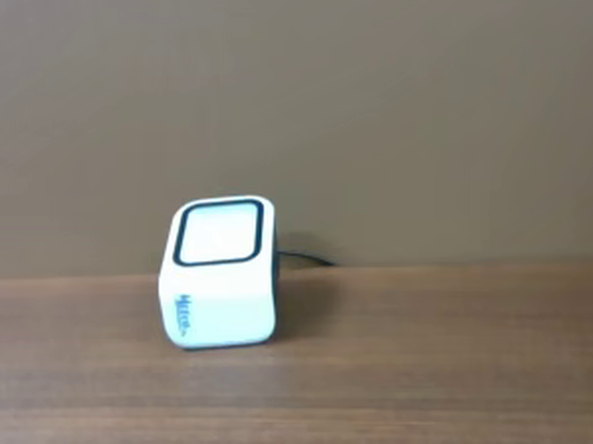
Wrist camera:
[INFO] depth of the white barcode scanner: 0.504m.
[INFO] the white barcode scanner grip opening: 0.094m.
